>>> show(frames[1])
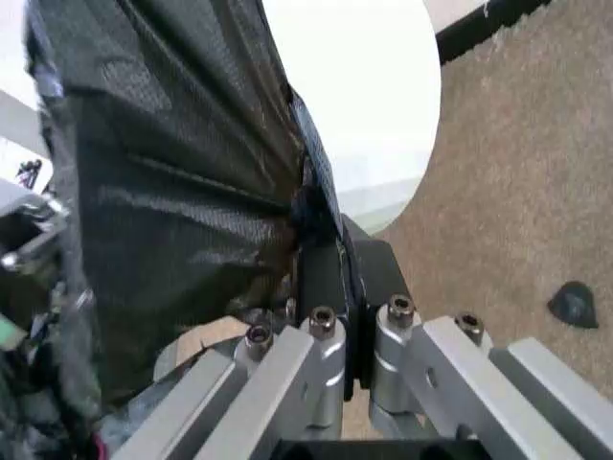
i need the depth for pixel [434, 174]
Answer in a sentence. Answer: The estimated depth of pixel [434, 174] from the camera is 0.515 m.
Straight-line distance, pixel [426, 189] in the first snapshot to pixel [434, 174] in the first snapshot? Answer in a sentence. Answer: In the real scene, pixel [426, 189] in the first snapshot and pixel [434, 174] in the first snapshot are separated by 0.022 m, point to point.
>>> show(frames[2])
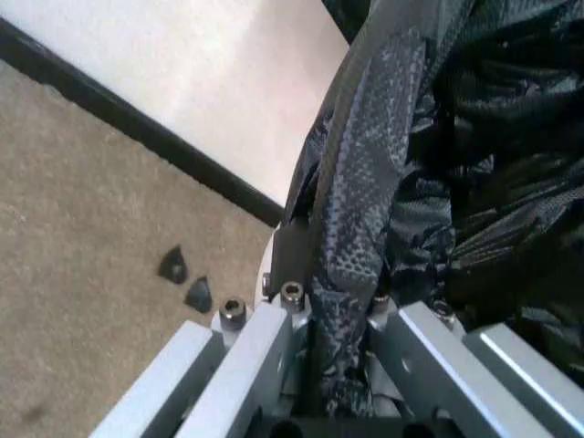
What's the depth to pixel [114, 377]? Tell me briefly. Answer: The camera sees pixel [114, 377] at a depth of 0.374 m.
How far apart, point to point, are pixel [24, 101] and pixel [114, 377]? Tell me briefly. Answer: The distance separating pixel [24, 101] and pixel [114, 377] is roughly 0.296 m.
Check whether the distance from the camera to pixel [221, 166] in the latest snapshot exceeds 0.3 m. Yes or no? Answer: yes
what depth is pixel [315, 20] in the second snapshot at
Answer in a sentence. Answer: Pixel [315, 20] in the second snapshot appears at a camera distance of 0.351 m.
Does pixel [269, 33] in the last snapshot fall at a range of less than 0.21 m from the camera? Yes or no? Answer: no
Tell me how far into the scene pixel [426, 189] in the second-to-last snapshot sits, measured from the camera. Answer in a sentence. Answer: Relative to the camera, pixel [426, 189] in the second-to-last snapshot sits at a depth of 0.516 m.
